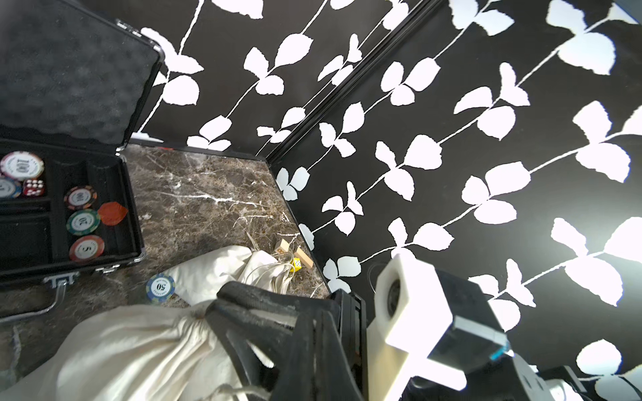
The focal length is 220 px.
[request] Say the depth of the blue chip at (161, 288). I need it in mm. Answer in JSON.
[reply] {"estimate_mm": 341}
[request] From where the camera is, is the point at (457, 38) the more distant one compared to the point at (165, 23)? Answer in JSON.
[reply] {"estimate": true}
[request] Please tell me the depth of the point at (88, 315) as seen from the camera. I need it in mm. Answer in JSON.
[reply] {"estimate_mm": 316}
